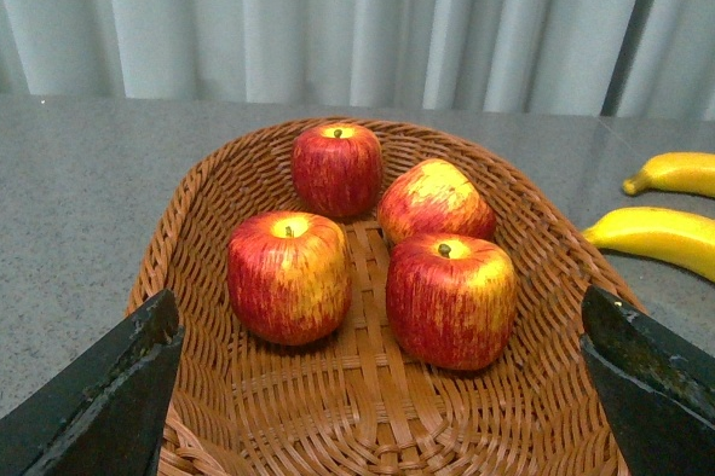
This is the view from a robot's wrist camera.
Estimate the left/right move needed to align the gripper with the banana at [675, 237]. Measure in millimeters. Answer: right: 247mm
Estimate the left/right move needed to align the gripper with the apple at [450, 282]. Measure in millimeters. Answer: right: 48mm
What's the approach distance from the fingertips to the apple at [450, 282] (millimeters)? Answer: 96mm
